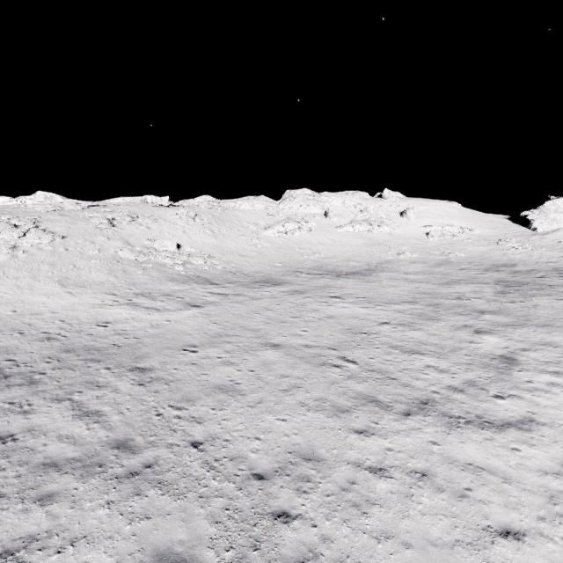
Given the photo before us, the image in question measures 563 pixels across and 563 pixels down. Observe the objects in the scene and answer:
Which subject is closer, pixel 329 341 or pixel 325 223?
pixel 329 341

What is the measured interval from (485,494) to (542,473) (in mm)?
2559

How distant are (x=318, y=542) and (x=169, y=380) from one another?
25.9 ft

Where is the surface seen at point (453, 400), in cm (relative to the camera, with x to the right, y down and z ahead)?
(739, 512, 1209)

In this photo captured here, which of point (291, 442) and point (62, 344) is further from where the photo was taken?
point (62, 344)

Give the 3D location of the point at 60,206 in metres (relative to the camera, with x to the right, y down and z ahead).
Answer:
(-30.18, -10.26, 38.41)

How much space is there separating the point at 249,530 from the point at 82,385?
8.65 meters

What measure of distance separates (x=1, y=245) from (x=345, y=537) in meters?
33.9

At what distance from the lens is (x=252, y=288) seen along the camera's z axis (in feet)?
85.3

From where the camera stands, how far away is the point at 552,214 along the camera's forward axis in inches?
2286

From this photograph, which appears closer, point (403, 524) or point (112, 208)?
point (403, 524)

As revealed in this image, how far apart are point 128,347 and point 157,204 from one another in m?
42.5

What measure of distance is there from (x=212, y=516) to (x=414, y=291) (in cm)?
2442

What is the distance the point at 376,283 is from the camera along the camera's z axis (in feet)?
95.4

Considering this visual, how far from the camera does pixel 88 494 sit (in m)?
7.05

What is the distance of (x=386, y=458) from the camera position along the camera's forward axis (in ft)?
29.5

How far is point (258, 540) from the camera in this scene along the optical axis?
645 cm

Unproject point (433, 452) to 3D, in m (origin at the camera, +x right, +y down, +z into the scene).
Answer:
(5.05, 5.70, 9.38)

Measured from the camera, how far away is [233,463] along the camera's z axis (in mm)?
8297

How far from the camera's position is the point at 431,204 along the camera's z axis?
7025cm

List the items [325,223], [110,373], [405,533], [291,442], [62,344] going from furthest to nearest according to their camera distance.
[325,223]
[62,344]
[110,373]
[291,442]
[405,533]

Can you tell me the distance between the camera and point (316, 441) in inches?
370

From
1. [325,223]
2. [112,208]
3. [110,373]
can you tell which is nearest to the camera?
[110,373]
